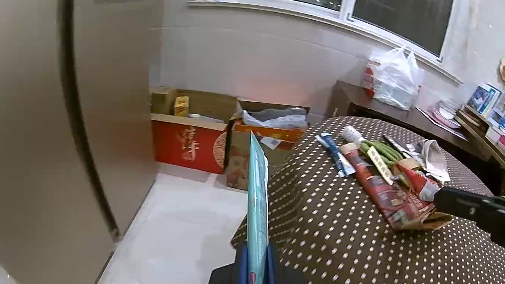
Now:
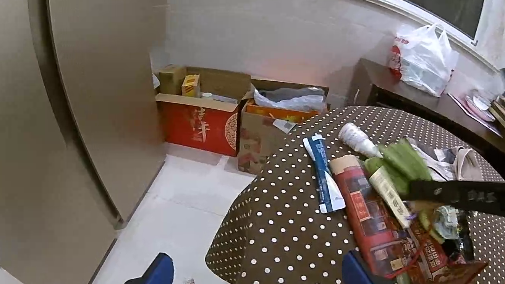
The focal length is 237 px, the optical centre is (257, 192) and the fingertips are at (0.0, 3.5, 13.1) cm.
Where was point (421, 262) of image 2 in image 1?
[410, 203]
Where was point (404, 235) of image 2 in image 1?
[395, 188]
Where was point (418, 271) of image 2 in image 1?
[409, 208]
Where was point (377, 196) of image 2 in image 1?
[373, 165]
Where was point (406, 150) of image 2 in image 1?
[385, 143]
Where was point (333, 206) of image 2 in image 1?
[347, 172]
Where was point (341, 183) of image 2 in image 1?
[350, 159]
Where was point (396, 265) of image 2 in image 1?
[395, 202]
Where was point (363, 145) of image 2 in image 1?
[358, 140]
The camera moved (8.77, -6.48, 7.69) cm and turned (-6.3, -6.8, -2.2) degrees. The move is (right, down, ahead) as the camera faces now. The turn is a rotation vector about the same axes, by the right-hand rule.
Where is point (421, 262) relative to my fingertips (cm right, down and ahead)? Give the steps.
Match in image 1: (410, 203)
Lens distortion: too large to triangulate
Depth ≈ 15.9 cm
Right of the camera ≈ 14.0 cm
Down from the camera ≈ 5.9 cm
Offset = (right, down, depth) − fingertips = (14.0, 5.9, 15.9) − (0.0, 3.5, 13.1) = (14.0, 2.4, 2.8) cm
Between the fingers? no
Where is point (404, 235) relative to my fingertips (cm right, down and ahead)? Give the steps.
Match in image 1: (395, 188)
Lens distortion: too large to triangulate
Depth ≈ 17.4 cm
Right of the camera ≈ 12.7 cm
Down from the camera ≈ 3.7 cm
Offset = (right, down, depth) − fingertips = (12.7, 3.7, 17.4) − (0.0, 3.5, 13.1) = (12.7, 0.2, 4.3) cm
Between the fingers? no
